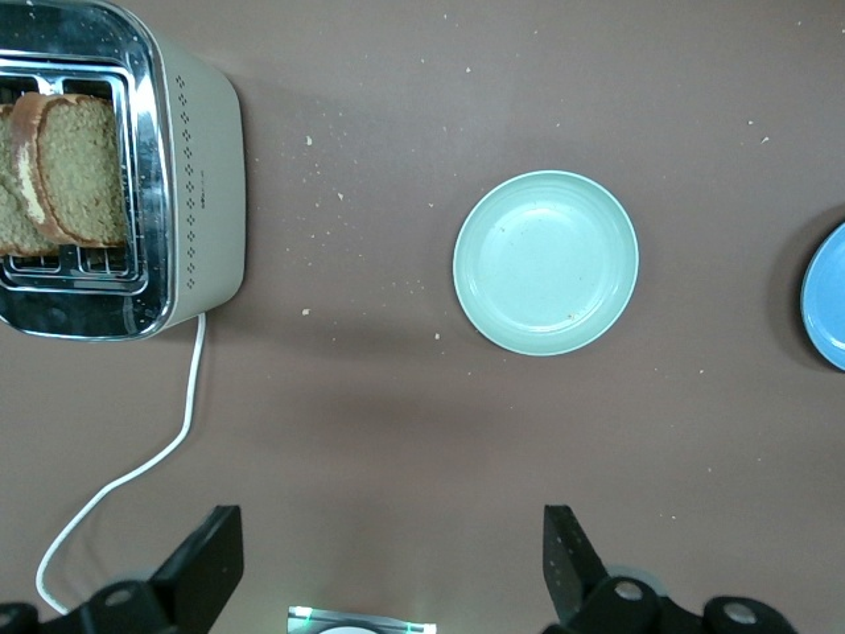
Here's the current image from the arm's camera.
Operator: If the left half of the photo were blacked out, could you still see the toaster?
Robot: no
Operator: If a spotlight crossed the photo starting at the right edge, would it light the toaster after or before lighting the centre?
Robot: after
